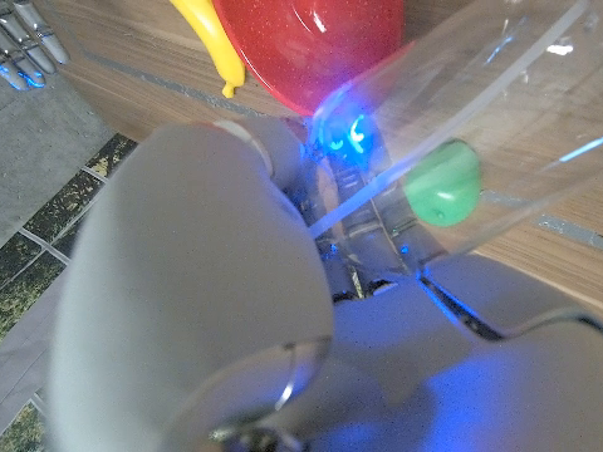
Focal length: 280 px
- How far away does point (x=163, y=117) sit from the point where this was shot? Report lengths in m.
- Roughly 0.616 meters
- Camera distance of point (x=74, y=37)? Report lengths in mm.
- Roughly 569 millimeters
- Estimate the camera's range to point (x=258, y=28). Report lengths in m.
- Roughly 0.260 meters
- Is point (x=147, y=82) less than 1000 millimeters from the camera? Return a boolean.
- True
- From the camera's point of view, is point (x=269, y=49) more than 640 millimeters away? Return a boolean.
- False
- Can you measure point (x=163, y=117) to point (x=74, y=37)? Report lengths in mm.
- Roughly 178 millimeters
